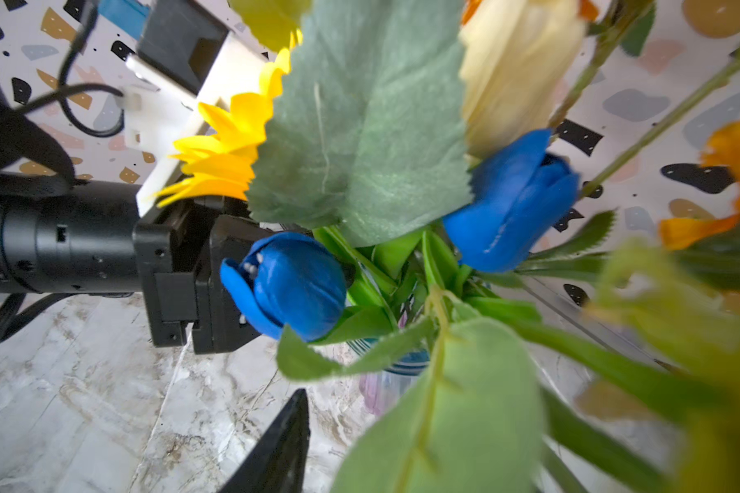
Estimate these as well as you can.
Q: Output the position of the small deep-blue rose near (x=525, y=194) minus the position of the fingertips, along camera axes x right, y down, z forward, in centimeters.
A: (3.9, -6.3, -2.0)
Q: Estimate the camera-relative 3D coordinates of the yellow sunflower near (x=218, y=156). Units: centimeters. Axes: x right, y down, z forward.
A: (-4.9, -2.5, 8.5)
